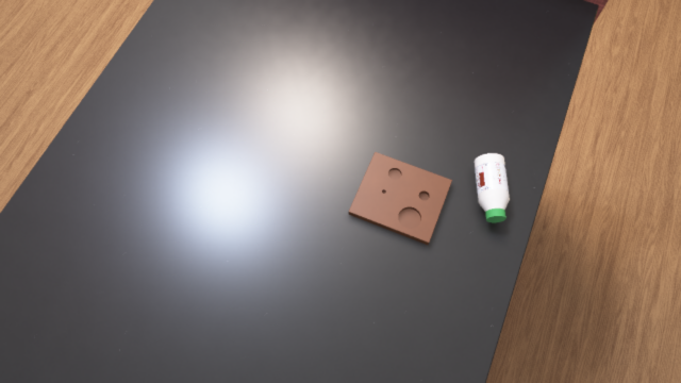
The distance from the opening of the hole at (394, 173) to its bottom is 0.006m.
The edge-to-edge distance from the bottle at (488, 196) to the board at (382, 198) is 0.038m.
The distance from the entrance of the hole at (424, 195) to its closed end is 0.008m.
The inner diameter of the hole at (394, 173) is 0.022m.
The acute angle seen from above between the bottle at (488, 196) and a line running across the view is 90 deg.
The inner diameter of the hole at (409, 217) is 0.037m.
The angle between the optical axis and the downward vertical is 24 deg.
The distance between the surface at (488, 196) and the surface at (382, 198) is 0.167m.
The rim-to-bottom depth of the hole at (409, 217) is 0.007m.
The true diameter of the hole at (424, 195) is 0.017m.
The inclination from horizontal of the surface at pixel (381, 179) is 0 deg.
